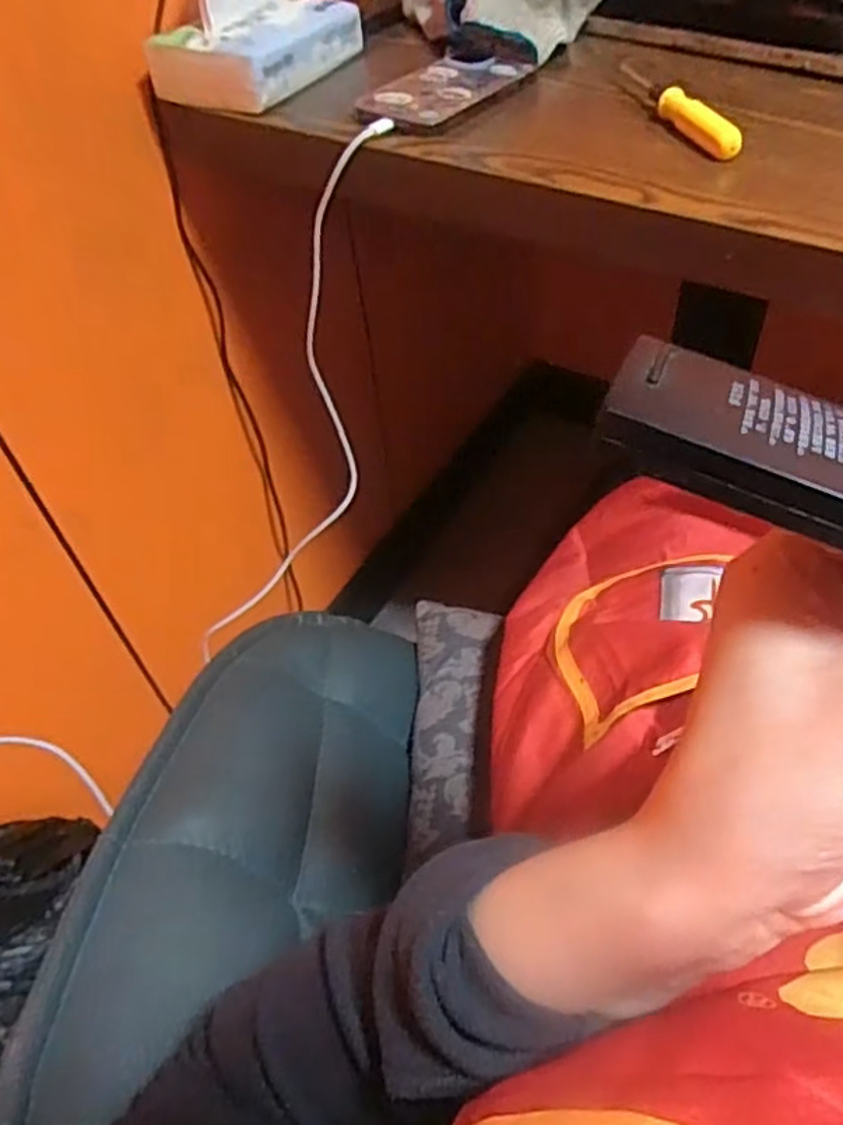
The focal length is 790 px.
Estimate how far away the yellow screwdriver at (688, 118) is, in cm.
54.9
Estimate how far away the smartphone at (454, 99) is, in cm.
56.5
